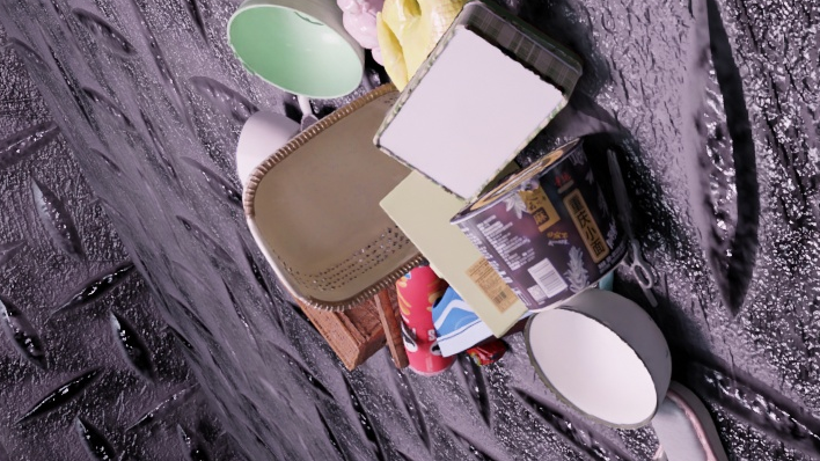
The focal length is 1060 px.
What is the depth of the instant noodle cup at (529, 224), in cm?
94.1
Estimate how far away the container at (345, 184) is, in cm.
112.9
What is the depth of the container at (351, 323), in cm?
153.6
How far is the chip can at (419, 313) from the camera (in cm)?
138.1
